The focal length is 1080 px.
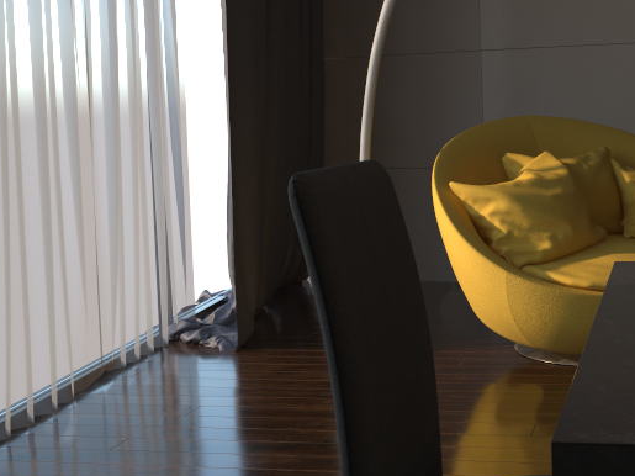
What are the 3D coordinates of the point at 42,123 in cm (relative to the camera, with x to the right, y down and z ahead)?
(-96, -41, 395)

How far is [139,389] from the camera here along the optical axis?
4.37 meters

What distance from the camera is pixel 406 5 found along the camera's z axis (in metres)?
6.51

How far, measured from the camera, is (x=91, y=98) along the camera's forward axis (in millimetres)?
4405

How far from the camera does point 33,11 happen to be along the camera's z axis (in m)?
3.90

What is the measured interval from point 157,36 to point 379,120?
2.05 metres

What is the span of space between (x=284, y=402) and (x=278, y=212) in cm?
195

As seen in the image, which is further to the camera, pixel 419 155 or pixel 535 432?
pixel 419 155

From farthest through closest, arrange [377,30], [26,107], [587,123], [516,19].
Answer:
[516,19] > [587,123] > [377,30] > [26,107]

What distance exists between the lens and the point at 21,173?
12.6 feet

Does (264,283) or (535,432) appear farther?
(264,283)

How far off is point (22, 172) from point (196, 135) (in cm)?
196

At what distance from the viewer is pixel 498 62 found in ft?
20.7

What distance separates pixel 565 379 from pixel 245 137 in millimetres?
1927

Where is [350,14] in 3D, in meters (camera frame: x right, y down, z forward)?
(0.21, -1.39, 6.69)

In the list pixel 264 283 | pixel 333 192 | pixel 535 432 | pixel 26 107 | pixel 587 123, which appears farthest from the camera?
pixel 264 283

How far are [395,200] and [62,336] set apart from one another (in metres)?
2.83

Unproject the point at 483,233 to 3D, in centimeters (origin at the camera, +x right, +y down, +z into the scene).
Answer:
(68, -2, 442)

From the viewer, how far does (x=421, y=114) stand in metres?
6.56

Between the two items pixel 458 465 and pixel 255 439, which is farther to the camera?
pixel 255 439

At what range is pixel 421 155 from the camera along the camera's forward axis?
259 inches

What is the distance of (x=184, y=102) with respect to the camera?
5.44 meters

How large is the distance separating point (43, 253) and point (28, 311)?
0.22 meters
